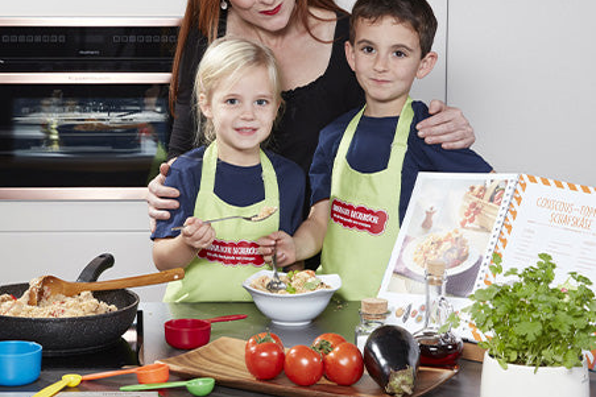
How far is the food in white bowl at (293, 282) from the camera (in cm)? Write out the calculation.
Endpoints: (248, 287), (327, 284)
True size ≈ 12.9 cm
Size in pixels = √((327 − 248)² + (287 − 284)²) = 79 px
Focal length ≈ 1680 px
Distance from the camera = focal length × true size ÷ size in pixels = 1680 × 12.9 ÷ 79 = 274.3 cm
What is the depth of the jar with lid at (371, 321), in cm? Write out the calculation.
Endpoints: (373, 298), (363, 352)
True size ≈ 8.4 cm
Size in pixels = √((373 − 363)² + (352 − 298)²) = 55 px
Distance from the camera = focal length × true size ÷ size in pixels = 1680 × 8.4 ÷ 55 = 256.6 cm
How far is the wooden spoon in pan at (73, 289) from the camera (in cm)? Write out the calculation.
Endpoints: (28, 295), (183, 269)
True size ≈ 25.0 cm
Size in pixels = √((183 − 28)² + (295 − 269)²) = 157 px
Distance from the camera = focal length × true size ÷ size in pixels = 1680 × 25.0 ÷ 157 = 267.5 cm
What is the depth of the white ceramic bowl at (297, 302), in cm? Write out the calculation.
Endpoints: (243, 284), (337, 290)
True size ≈ 15.3 cm
Size in pixels = √((337 − 243)² + (290 − 284)²) = 94 px
Distance from the camera = focal length × true size ÷ size in pixels = 1680 × 15.3 ÷ 94 = 273.4 cm
